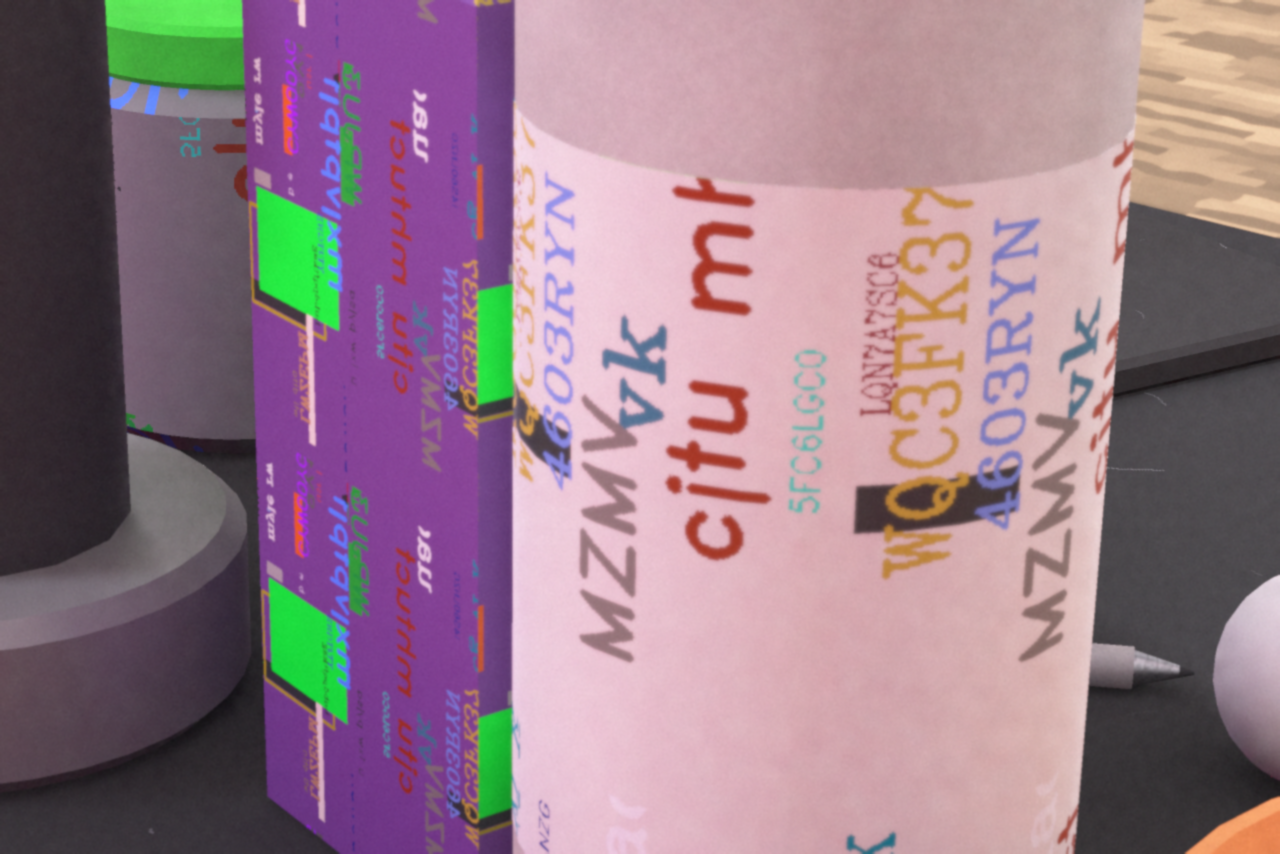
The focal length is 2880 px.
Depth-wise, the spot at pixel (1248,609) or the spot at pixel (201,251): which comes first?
spot at pixel (1248,609)
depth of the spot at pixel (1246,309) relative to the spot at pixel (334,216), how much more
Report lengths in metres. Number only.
0.307
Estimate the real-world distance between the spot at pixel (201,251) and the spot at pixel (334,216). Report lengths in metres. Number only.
0.206
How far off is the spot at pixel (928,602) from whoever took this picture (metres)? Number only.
0.393
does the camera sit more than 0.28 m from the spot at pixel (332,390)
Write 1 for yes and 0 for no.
1
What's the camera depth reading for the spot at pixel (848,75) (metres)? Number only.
0.364
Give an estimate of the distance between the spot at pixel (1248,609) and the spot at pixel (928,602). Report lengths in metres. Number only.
0.163
